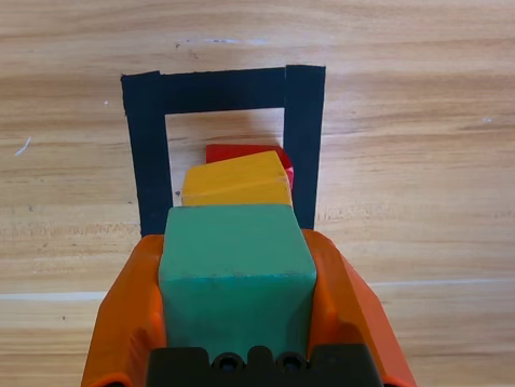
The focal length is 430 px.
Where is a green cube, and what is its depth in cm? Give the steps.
Pixel: (239, 270)
Edge pixels: (159, 282), (314, 282)
Size in pixels = 314 - 159 = 155 px
Physical size ~ 4.2 cm
Depth = focal length * physical size / size in pixels = 430 * 4.2 / 155 = 11.7 cm
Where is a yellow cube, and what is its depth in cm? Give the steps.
Pixel: (253, 178)
Edge pixels: (186, 178), (287, 178)
Size in pixels = 287 - 186 = 101 px
Physical size ~ 4.2 cm
Depth = focal length * physical size / size in pixels = 430 * 4.2 / 101 = 17.9 cm
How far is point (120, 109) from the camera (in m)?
0.222
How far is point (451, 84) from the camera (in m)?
0.213
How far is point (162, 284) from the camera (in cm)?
11.5
